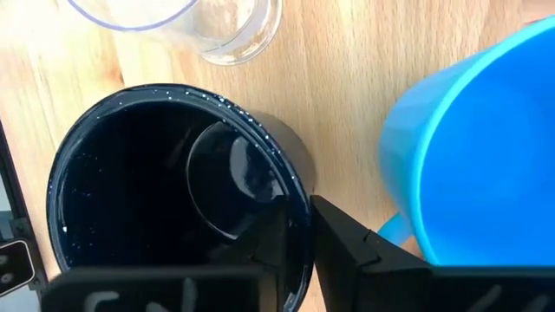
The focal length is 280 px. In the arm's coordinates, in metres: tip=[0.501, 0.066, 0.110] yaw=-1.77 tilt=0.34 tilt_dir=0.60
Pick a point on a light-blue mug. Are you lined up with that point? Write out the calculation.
Light-blue mug: at (468, 147)
Spot straight below the gripper: (322, 165)
Gap right in the image ≈ 0.080 m
Gap up in the image ≈ 0.019 m
Image right, in the arm's axes = (cos(yaw), sin(yaw)) = (cos(-1.77), sin(-1.77)) = (-0.198, -0.980)
Image up, in the arm's axes = (-sin(yaw), cos(yaw)) = (0.980, -0.198)
Move = gap right * image right + gap up * image up = 0.080 * (-0.198, -0.980) + 0.019 * (0.980, -0.198) = (0.003, -0.082) m
Target = tip + move = (0.501, 0.066) + (0.003, -0.082) = (0.504, -0.016) m
Distance to move = sqrt(0.003^2 + (-0.082)^2) = 0.082 m
Lined up (within 0.02 m)? 0.082 >= 0.02, so no
